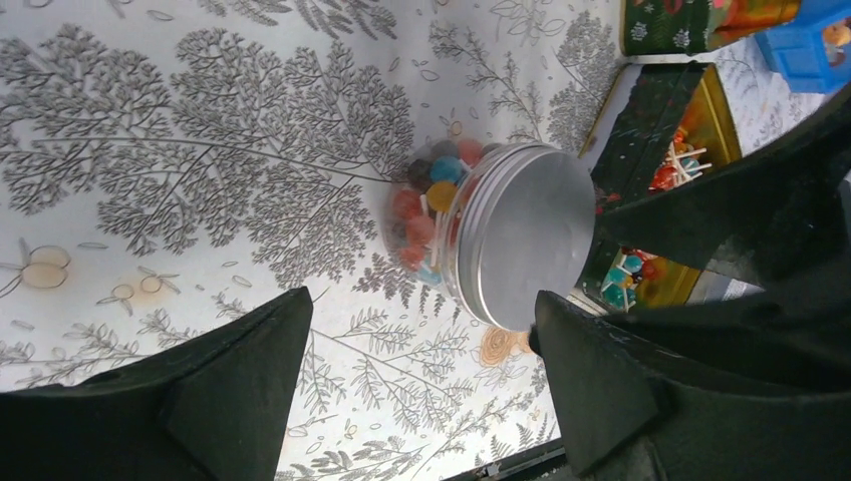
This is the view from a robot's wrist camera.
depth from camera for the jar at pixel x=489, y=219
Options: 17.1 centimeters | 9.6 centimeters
17.1 centimeters
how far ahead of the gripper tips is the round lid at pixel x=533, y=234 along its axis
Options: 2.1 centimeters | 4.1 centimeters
4.1 centimeters
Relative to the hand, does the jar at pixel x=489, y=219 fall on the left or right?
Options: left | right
right
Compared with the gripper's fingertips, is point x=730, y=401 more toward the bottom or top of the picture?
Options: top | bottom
bottom
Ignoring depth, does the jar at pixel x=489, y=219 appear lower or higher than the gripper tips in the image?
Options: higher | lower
higher
